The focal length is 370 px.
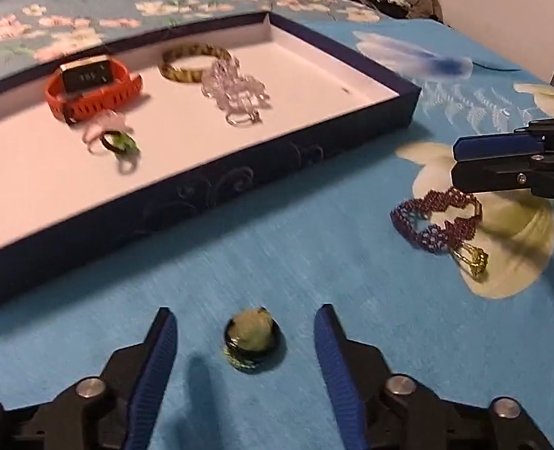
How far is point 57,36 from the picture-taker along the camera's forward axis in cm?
45.7

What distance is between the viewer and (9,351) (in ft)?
0.39

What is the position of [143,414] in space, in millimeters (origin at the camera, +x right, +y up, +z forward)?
(-30, -44, 73)

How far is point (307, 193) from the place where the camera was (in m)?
0.20

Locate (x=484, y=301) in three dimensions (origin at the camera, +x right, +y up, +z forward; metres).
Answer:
(0.105, -0.038, 0.164)

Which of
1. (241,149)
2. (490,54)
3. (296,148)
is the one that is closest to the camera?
(241,149)

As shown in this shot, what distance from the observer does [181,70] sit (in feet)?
0.87

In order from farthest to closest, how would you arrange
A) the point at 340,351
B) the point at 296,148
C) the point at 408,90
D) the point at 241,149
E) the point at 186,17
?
the point at 186,17, the point at 408,90, the point at 296,148, the point at 241,149, the point at 340,351

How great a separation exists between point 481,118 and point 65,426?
353 mm

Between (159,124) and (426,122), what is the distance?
19.9 centimetres

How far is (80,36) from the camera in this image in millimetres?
467

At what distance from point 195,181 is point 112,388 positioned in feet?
0.35

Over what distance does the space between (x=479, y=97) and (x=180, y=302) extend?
1.132 feet

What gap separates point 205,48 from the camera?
0.30 m

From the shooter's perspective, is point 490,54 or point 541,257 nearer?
point 541,257

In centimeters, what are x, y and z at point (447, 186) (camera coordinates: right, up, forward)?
(10.9, 2.4, 21.9)

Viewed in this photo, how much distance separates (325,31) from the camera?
0.38 meters

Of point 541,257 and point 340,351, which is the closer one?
point 340,351

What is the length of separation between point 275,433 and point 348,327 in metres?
0.05

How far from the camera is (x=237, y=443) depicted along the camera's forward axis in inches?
4.45

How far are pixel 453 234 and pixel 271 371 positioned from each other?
0.12 m

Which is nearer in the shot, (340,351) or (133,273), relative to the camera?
(340,351)

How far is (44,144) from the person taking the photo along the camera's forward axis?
206 mm
